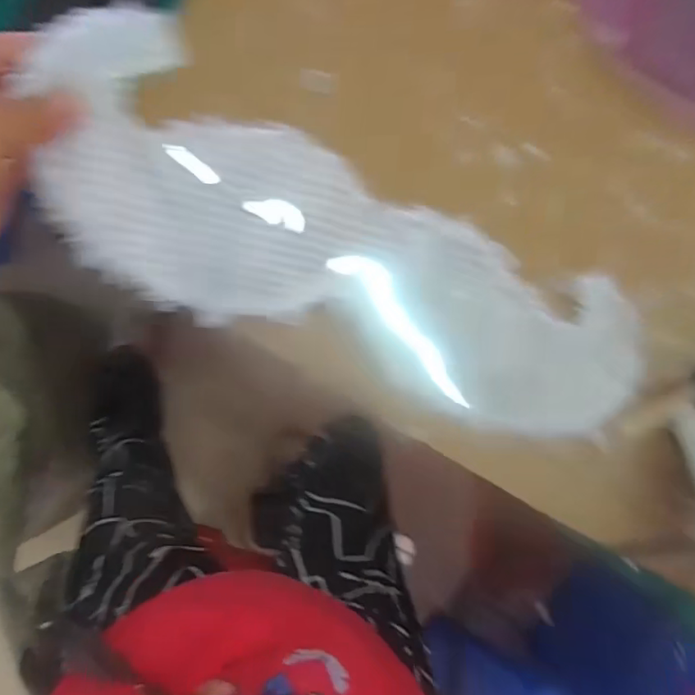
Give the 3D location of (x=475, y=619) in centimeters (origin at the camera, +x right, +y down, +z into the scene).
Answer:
(25.8, 57.1, 117.0)

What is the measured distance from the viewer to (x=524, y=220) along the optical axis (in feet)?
1.622

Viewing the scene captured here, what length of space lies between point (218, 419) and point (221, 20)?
0.909 metres

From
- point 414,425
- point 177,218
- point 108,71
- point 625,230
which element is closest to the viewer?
point 108,71

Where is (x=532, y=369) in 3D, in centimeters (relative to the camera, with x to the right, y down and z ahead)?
(13.1, 2.0, 43.7)

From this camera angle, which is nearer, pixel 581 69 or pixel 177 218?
pixel 177 218

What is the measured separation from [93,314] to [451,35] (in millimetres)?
824

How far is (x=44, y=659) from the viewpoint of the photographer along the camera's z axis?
452 millimetres

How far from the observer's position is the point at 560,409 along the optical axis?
44.4cm

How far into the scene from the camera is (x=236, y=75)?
0.457 m

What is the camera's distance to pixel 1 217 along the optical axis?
0.285 m

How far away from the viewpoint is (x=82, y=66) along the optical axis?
11.62 inches

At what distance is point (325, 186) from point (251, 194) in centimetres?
5.5

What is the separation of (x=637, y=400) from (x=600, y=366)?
0.038 meters

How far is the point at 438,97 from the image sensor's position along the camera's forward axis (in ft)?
1.648

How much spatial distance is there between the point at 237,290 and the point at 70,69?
0.149 m

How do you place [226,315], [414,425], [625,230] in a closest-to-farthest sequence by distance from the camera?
1. [226,315]
2. [414,425]
3. [625,230]

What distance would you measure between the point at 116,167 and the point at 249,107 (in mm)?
177

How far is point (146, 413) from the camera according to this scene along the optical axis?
963 millimetres

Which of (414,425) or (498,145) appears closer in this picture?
(414,425)

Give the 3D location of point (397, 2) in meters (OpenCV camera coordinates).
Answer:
(0.035, -0.274, 0.501)

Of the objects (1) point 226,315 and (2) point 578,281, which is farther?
(2) point 578,281

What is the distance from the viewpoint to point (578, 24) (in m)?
0.512
